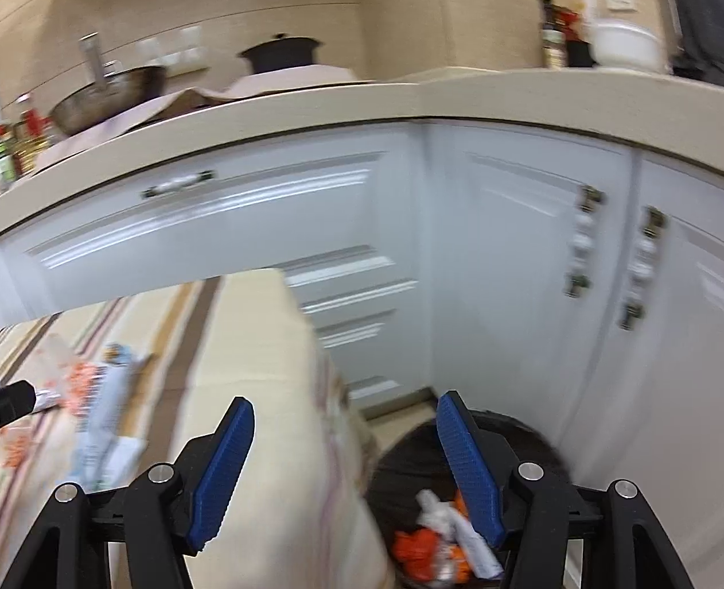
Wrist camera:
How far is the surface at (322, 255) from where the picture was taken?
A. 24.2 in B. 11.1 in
A
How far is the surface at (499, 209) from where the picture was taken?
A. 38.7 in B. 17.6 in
B
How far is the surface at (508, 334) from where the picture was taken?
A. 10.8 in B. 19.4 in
B
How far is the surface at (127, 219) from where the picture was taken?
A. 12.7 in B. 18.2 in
B
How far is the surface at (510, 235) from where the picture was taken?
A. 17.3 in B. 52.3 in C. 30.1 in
A
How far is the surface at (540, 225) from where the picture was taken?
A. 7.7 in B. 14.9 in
B
